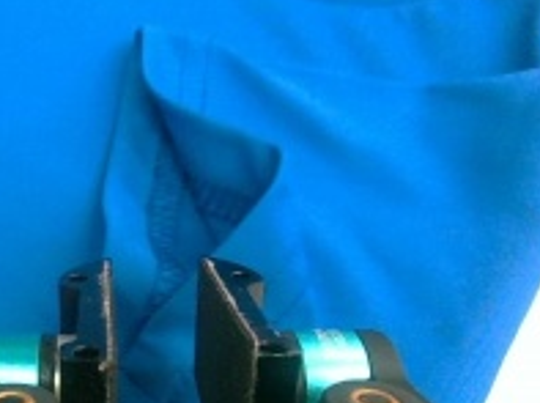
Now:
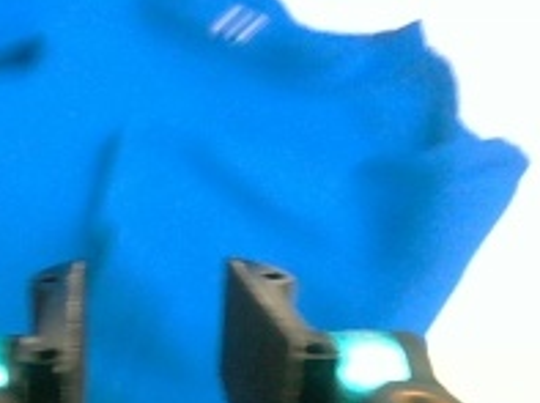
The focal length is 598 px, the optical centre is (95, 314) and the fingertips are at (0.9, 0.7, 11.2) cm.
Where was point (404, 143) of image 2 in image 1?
[486, 56]
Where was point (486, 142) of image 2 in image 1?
out of view
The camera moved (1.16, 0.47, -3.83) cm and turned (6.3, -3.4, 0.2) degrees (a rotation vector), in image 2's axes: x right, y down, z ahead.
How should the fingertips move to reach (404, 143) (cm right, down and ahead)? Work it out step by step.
Match in image 1: (486, 56)
Lens distortion: small
Corrected for the turn = (486, 56) rotated by (-6.3, 3.4, -0.2) degrees = (520, 121)
Parallax in x = 520 - 404 = 116 px
Pixels from centre = 520 - 95 = 425 px
Depth = (focal length × move right - pixels from centre × move ahead) / parallax = (598 × 1.16 - 425 × (-3.83)) / 116 = (693.68 - (-1627.75)) / 116 = 2321.43 / 116 = 20.0 cm
Right of the camera = (x - centre x) × depth / focal length = (404 - 95) × 20.0 / 598 = 10.3 cm
Down from the camera = (y - centre y) × depth / focal length = (143 - 314) × 20.0 / 598 = -5.7 cm
Offset = (right, down, depth) - fingertips = (10.3, -5.7, 20.0) - (0.9, 0.7, 11.2) = (9.4, -6.4, 8.8) cm
Is that point where the fingertips would close? no
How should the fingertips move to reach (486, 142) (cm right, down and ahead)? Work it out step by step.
Match in image 1: out of view, so can't triangulate
Depth by eye ≈ 19.0 cm
Right of the camera ≈ 12.6 cm
Down from the camera ≈ -5.5 cm
Offset = (right, down, depth) - fingertips = (12.6, -5.5, 19.0) - (0.9, 0.7, 11.2) = (11.7, -6.2, 7.8) cm
Is that point where the fingertips would close? no
